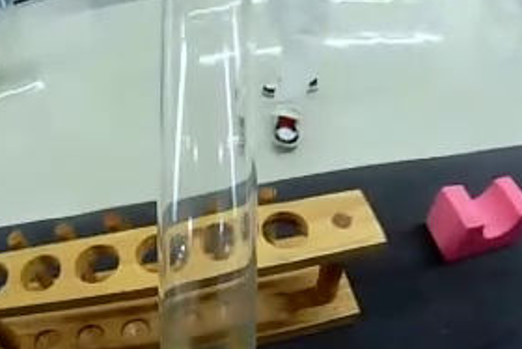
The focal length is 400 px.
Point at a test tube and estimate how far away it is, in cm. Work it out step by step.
Position in the image: (209, 176)
Opposite edges: (161, 310), (254, 310)
Apparent size = 254 − 161 = 93 px
True size ≈ 2.3 cm
Depth = focal length × true size ÷ apparent size = 400 × 2.3 ÷ 93 = 9.9 cm
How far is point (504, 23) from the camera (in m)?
2.757
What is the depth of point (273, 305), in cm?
23.4
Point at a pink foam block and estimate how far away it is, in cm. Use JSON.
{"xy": [470, 226], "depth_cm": 23.0}
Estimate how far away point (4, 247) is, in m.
0.288
